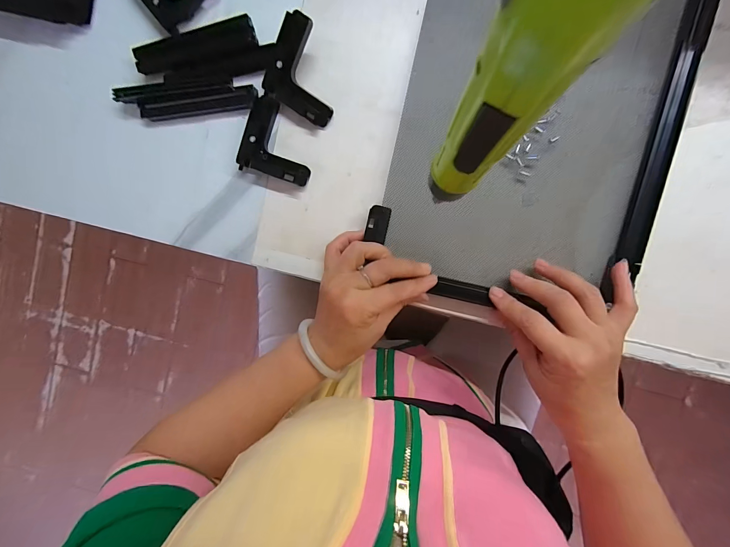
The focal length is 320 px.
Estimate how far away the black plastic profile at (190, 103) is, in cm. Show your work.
Edge pixels: (139, 110), (257, 95)
Real size ≈ 12.6 cm
Size in the image = √((257 - 139)² + (110 - 95)²) = 119 px
Depth = focal length · real size / size in the image = 320 · 12.6 / 119 = 33.9 cm
